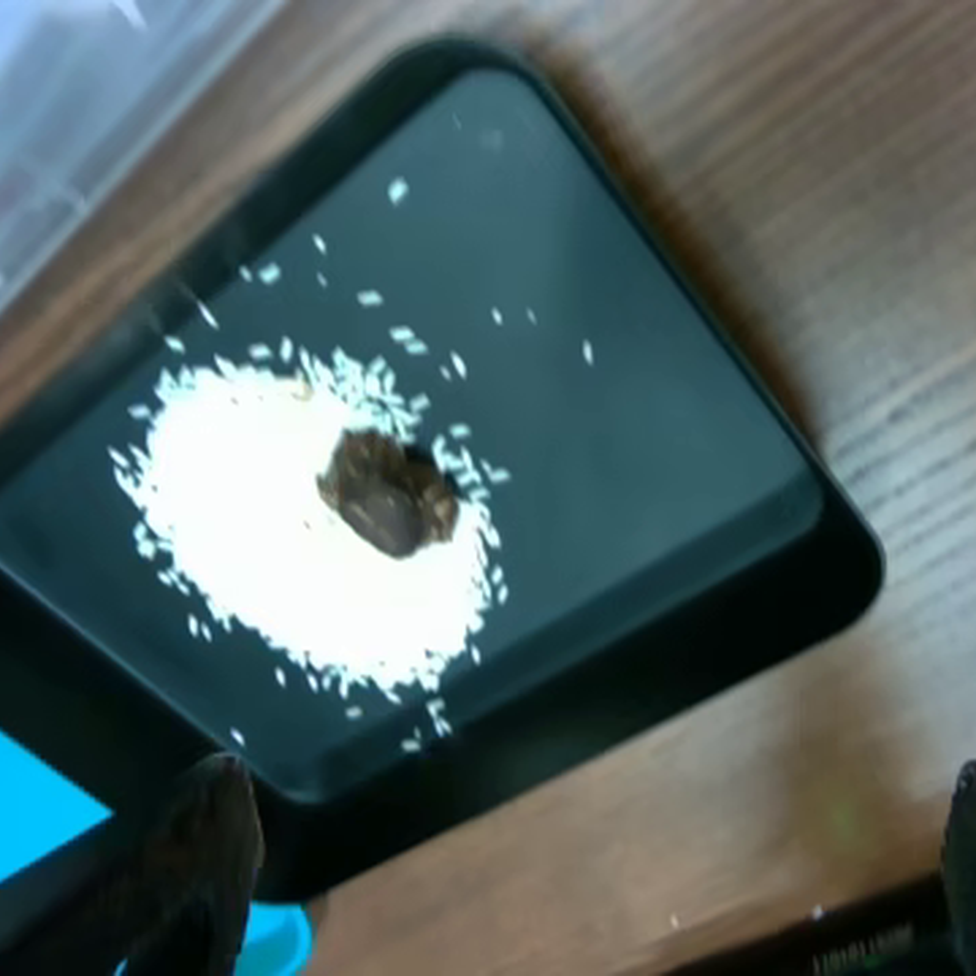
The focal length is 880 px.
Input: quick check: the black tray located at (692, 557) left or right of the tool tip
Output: right
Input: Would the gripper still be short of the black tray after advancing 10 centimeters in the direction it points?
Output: yes
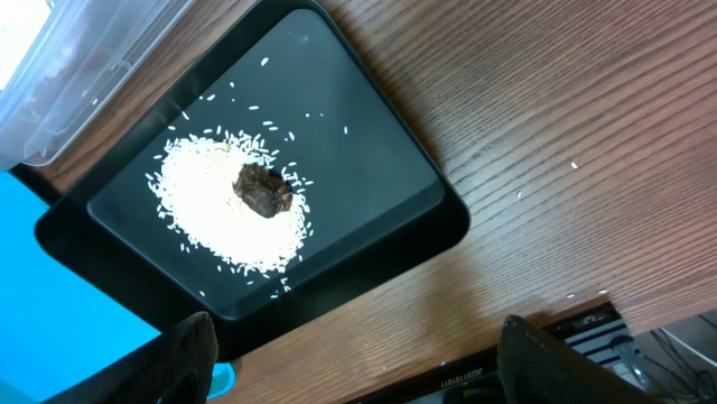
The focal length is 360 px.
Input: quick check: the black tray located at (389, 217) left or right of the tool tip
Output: right
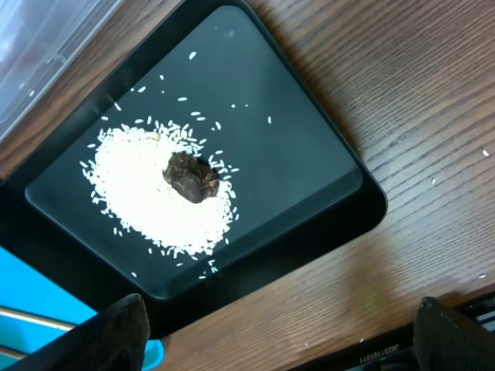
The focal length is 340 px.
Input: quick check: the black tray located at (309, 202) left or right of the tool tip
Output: right
